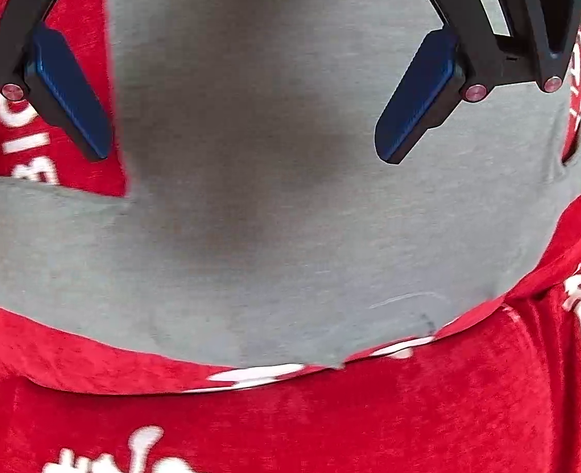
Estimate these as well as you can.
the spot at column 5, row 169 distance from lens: 5.5 inches.
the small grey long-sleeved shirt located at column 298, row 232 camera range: 8.7 inches.
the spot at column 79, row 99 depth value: 2.9 inches.
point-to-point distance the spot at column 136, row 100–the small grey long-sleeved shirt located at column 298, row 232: 5.3 inches.
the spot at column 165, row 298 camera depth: 8.7 inches.
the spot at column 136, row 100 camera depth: 5.7 inches.
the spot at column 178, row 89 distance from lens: 5.8 inches.
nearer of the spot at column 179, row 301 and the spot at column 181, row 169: The spot at column 181, row 169.
